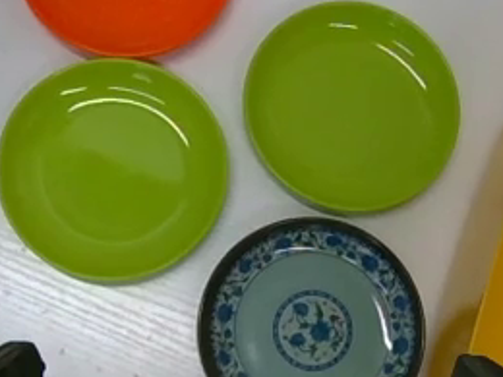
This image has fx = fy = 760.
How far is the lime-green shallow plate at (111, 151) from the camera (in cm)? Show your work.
True size ≈ 14.9 cm
Edges: (112, 60), (112, 281)
Size in the image = 281 − 60 = 221 px
Depth = focal length × true size / size in the image = 760 × 14.9 / 221 = 51.2 cm
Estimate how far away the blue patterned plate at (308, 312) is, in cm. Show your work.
True size ≈ 14.9 cm
Edges: (198, 332), (422, 332)
Size in the image = 422 − 198 = 224 px
Depth = focal length × true size / size in the image = 760 × 14.9 / 224 = 50.6 cm
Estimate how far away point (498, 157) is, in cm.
54.3
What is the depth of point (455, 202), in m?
0.54
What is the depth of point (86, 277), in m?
0.50
